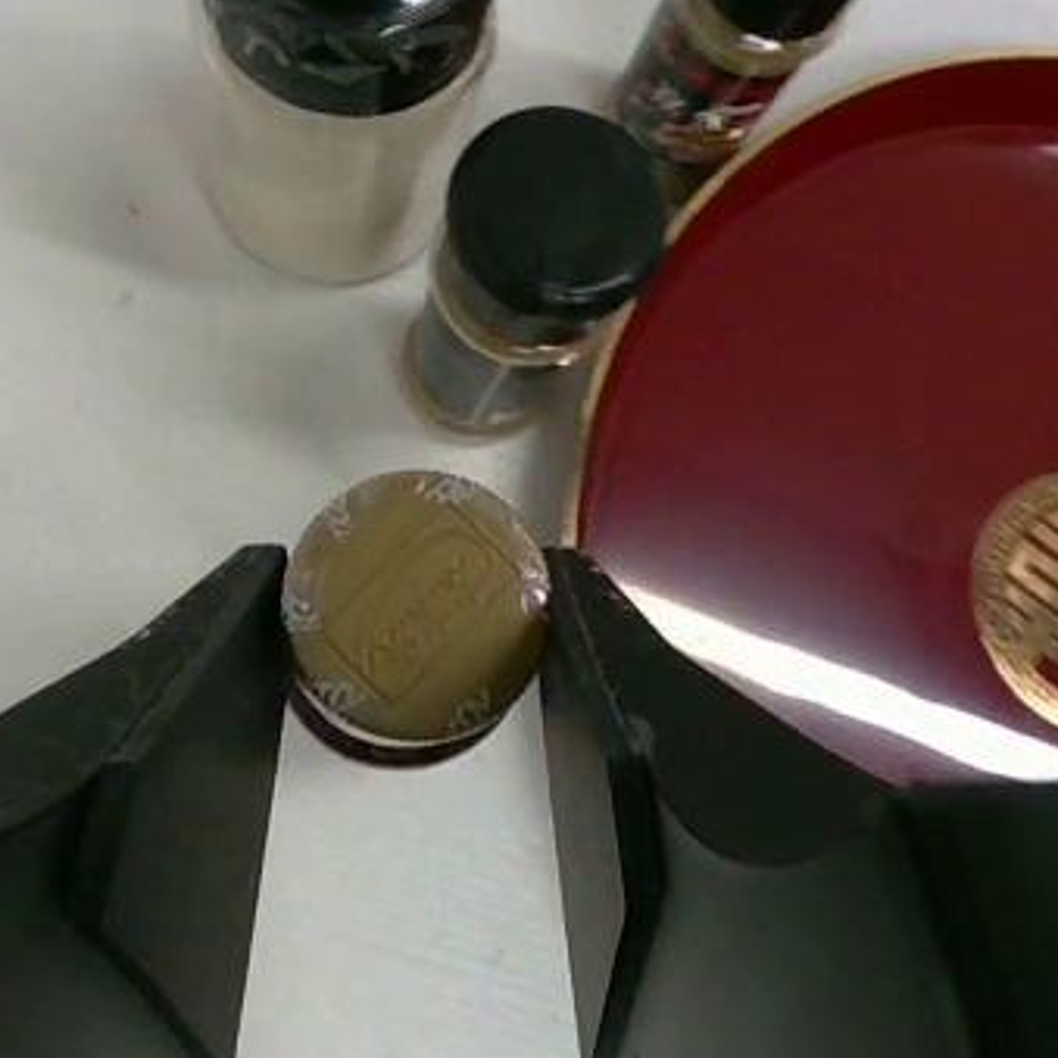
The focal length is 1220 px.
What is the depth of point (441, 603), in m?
0.124
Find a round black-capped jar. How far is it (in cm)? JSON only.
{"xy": [553, 235], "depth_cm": 21.7}
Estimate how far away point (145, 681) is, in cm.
9.9
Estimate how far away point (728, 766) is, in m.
0.080
